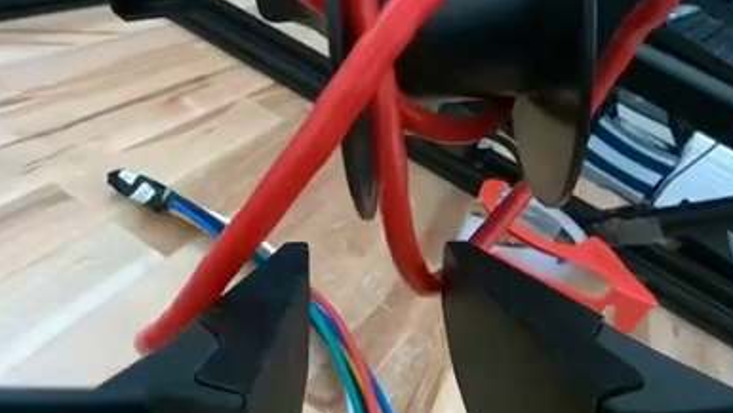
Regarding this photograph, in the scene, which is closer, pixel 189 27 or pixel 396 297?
pixel 396 297

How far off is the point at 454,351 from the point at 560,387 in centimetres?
3.5

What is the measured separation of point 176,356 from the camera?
6.5cm

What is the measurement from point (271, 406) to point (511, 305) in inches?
1.28

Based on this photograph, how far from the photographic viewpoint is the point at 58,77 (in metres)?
0.450

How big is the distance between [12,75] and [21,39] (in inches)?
2.42

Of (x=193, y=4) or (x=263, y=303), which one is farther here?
(x=193, y=4)

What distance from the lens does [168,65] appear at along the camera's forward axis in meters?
0.537

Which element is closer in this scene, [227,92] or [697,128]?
[227,92]

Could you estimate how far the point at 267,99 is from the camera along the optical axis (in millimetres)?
560

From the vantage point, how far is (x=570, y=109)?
10.5 centimetres

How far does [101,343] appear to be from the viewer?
0.946 ft

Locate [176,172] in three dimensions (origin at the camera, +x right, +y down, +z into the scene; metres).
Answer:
(-0.133, -0.024, 0.419)

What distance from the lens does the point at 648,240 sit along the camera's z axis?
1.745 ft

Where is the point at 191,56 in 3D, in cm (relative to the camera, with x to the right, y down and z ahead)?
(-16.8, -14.4, 56.9)

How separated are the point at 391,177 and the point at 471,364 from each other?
0.098ft

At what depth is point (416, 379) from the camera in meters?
0.359

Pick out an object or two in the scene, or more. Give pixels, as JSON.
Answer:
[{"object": "red cord", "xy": [320, 141]}]
